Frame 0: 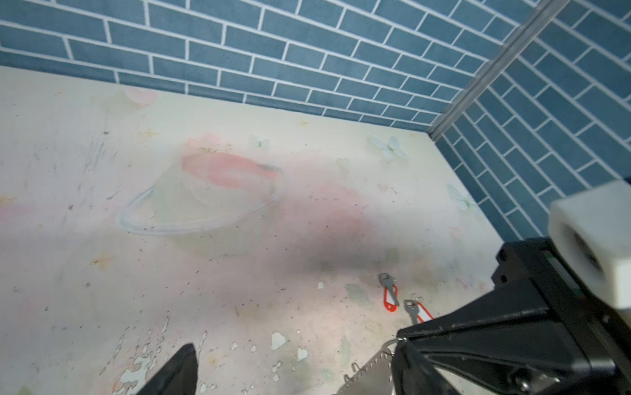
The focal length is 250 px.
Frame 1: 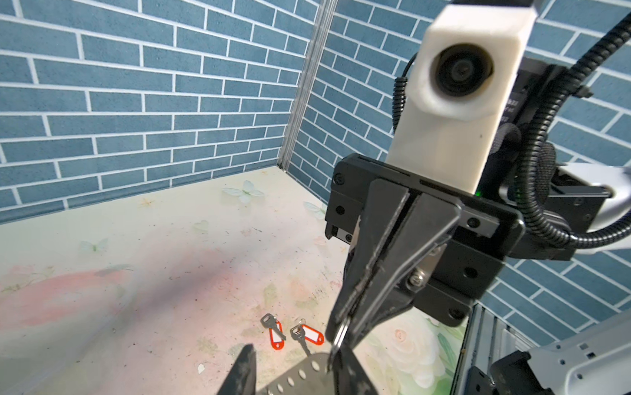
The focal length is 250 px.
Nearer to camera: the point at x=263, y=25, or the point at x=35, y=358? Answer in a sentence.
That's the point at x=35, y=358.
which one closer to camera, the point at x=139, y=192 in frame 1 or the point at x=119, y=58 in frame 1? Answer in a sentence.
The closer one is the point at x=119, y=58 in frame 1.
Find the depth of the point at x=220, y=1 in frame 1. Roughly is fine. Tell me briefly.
Looks like 52 cm.
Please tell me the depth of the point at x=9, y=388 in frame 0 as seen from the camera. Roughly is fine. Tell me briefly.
Approximately 19 cm.
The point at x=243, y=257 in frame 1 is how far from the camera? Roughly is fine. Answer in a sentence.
It's about 52 cm away.
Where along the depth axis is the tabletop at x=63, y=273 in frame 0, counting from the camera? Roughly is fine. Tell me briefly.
Close to 25 cm.
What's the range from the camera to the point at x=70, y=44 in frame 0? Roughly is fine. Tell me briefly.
Estimated at 40 cm.
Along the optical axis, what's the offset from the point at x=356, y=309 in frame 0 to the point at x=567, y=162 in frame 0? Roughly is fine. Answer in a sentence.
It's 24 cm farther away.
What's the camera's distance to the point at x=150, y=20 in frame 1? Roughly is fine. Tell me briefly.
44 cm or so.
